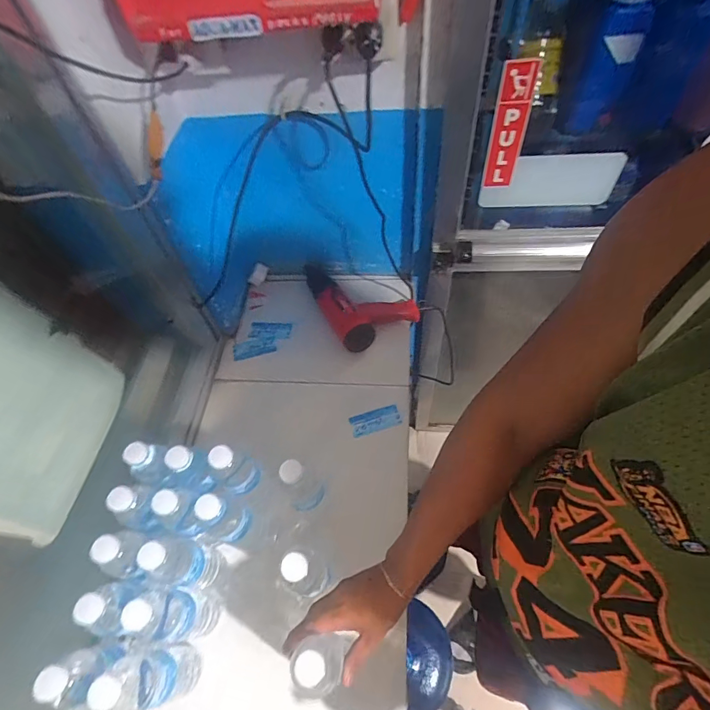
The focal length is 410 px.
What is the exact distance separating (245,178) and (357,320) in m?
0.372

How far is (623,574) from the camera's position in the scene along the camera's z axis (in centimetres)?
29.8

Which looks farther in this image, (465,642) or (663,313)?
(465,642)

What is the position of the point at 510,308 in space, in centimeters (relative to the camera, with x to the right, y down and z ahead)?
(78.5, -23.5, 204.4)

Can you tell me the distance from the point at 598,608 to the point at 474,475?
0.181 m

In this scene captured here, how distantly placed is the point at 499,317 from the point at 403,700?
1.804 metres

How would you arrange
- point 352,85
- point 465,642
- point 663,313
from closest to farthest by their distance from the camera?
point 663,313, point 352,85, point 465,642

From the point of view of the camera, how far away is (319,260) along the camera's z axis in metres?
1.033

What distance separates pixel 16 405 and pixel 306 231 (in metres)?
0.681

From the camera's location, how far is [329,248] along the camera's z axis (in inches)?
39.68

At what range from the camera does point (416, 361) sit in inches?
48.62

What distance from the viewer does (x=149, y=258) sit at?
0.698 meters

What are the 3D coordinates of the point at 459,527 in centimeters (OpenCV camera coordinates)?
(12.8, 21.1, 49.8)

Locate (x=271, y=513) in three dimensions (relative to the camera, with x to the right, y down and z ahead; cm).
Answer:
(-14.6, 27.6, 70.5)

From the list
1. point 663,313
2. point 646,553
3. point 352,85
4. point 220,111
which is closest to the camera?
point 663,313

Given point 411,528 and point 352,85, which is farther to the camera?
point 352,85

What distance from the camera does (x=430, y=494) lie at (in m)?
0.508

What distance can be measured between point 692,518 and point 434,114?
2.263ft

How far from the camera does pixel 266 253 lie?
100.4 centimetres

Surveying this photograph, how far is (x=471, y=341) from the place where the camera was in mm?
2230

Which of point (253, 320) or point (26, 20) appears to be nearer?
point (26, 20)

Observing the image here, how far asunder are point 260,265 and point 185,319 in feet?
0.916

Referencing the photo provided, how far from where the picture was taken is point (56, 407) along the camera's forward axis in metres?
0.510
